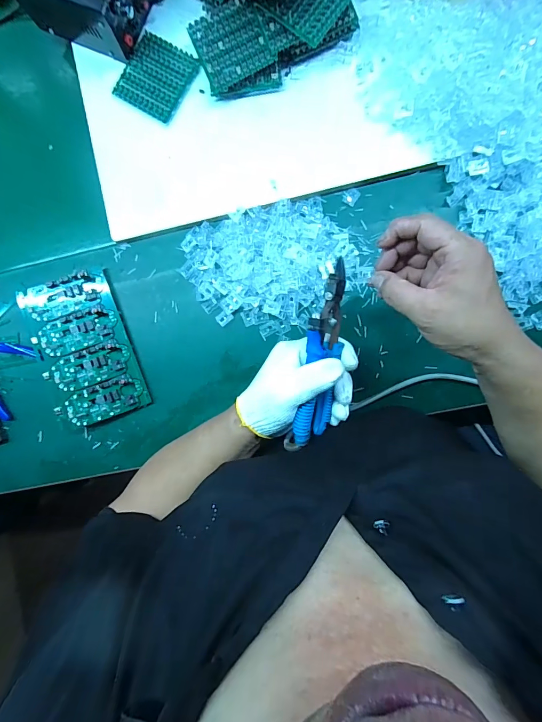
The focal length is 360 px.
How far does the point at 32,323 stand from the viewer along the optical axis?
0.453 meters

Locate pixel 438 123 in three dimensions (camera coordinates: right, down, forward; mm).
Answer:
(190, -269, 405)

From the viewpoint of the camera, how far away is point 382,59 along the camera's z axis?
0.415 metres

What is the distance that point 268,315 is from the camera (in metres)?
0.454

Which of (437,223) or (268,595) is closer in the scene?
(268,595)

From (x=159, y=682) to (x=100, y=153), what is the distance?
52.8cm

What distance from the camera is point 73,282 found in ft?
1.490

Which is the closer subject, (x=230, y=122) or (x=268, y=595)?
(x=268, y=595)

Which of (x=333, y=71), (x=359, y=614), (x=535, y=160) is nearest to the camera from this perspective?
(x=359, y=614)

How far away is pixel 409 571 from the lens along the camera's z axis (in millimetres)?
212

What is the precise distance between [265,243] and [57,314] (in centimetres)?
27.6

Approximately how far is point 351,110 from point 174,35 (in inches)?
9.52

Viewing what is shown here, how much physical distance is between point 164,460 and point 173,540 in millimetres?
159

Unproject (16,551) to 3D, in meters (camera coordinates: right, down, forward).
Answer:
(-0.669, 0.500, 0.942)

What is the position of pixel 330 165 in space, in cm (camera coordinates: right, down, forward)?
(7.3, -24.2, 44.2)

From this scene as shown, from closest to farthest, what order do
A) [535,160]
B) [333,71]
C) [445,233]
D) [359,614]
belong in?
[359,614]
[445,233]
[535,160]
[333,71]

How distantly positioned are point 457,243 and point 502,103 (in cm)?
21.9

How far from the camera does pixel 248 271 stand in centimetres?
44.1

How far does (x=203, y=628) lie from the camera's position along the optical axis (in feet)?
0.638

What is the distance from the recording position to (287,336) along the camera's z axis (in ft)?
1.504

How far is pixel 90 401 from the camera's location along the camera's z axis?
0.454 m

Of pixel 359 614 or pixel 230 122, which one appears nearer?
pixel 359 614

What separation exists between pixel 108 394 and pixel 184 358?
0.106 metres
